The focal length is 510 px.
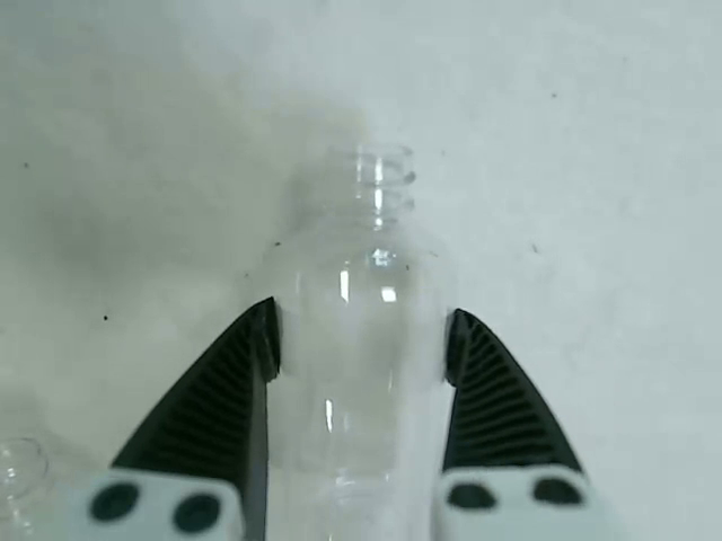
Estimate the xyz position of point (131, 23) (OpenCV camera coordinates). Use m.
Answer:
(-0.055, -0.057, 0.117)

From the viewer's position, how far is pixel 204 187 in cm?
13.0

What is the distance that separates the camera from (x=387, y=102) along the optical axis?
0.13 metres

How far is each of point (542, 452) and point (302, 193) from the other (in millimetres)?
82

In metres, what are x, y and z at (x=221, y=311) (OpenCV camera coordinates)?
(-0.041, 0.011, 0.141)

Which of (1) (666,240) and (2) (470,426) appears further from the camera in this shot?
(1) (666,240)

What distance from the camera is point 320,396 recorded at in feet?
0.48

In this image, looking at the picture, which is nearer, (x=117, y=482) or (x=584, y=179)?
(x=117, y=482)

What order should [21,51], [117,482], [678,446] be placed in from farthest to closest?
[678,446]
[21,51]
[117,482]

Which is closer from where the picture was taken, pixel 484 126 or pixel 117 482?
pixel 117 482

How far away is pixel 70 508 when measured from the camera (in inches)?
2.87

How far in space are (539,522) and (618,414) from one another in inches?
3.99

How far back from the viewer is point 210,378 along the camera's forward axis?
0.341ft

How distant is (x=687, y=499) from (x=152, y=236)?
0.19 metres

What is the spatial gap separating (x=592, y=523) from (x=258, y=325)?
0.08 m

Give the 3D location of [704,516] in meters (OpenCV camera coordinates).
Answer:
(0.116, 0.086, 0.176)

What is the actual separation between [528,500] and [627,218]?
0.09 m

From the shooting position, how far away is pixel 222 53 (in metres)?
0.12

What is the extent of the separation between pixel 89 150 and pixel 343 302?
2.89 inches

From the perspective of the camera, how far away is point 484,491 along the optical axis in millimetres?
79

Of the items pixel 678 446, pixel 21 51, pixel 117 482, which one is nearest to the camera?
pixel 117 482

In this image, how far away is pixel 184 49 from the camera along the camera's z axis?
12.0cm

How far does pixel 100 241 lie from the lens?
13.3 centimetres
